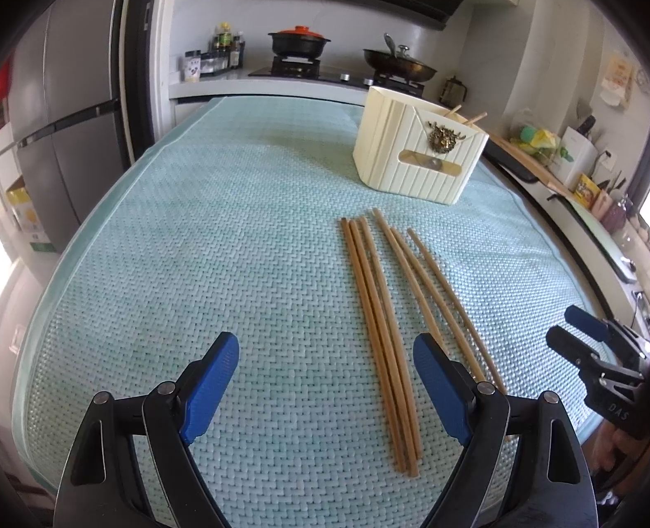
<question>Can you tell how far the light green woven mat @ [243, 241] is from the camera? In mm, please.</question>
<answer>224</answer>
<question>what depth is the spot at [180, 127] at
In mm, please.</question>
<answer>411</answer>
<question>Along the viewing direction, how far away is the spot at [503, 173]? In mm, please.</question>
<answer>590</answer>
<question>Check whether the distance from the camera to the spot at [469, 196] exceeds 160mm.</question>
<answer>Yes</answer>
<question>Give the depth of the spot at [150, 256] relative to the camera. In mm, please.</question>
<answer>192</answer>
<question>Check if the spot at [324, 230] is closer to camera than the spot at [155, 273].</question>
<answer>No</answer>
<question>In three-dimensional space, how far apart are the light green woven mat @ [243, 241] and the spot at [155, 273]? In mm, please.</question>
<answer>87</answer>
